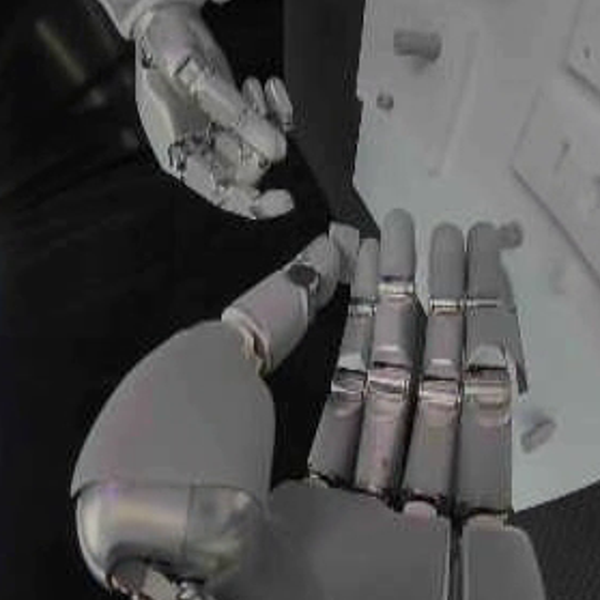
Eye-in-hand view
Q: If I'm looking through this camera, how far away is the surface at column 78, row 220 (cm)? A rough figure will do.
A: 100
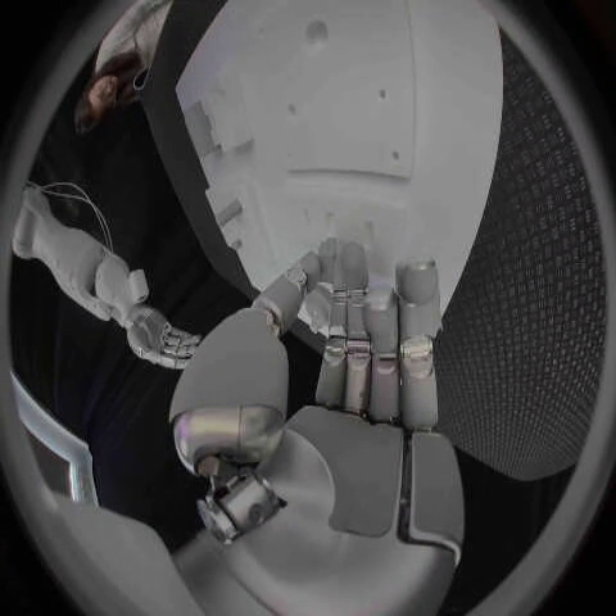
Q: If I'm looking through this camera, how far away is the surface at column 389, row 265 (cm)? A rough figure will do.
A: 13
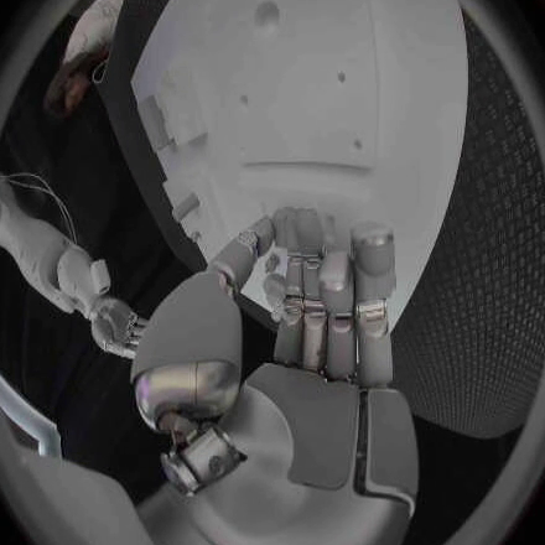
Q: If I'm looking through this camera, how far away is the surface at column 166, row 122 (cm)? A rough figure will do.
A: 15
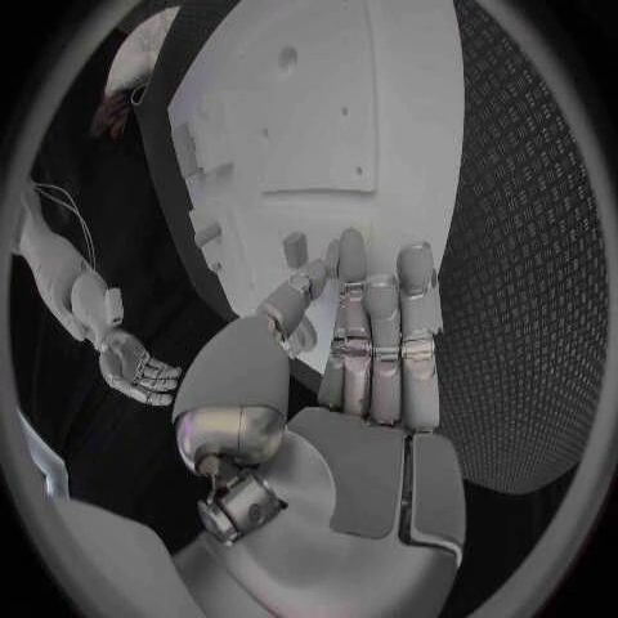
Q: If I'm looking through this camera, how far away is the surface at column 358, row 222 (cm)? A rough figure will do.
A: 10
